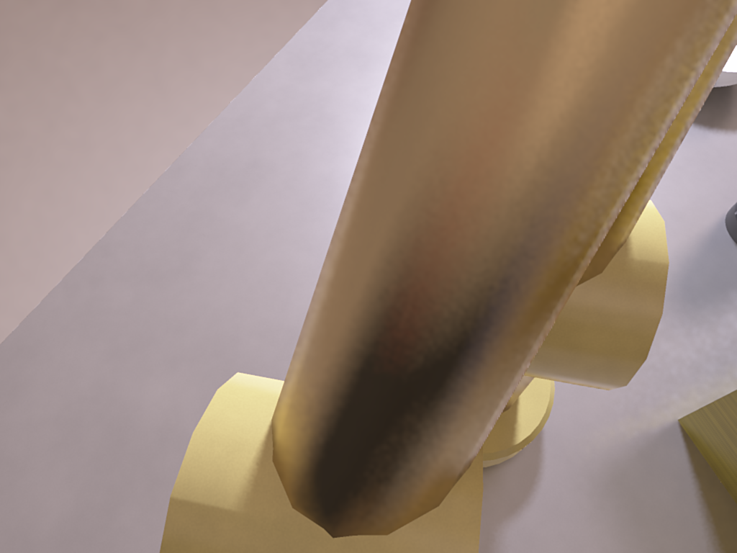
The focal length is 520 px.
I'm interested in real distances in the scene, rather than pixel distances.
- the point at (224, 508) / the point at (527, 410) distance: 25.1 cm
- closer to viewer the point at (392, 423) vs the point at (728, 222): the point at (392, 423)
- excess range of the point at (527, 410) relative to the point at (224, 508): 19.5 cm
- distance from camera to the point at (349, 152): 53.0 cm
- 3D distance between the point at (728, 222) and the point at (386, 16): 44.2 cm
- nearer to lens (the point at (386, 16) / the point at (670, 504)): the point at (670, 504)
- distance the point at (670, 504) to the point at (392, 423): 32.4 cm
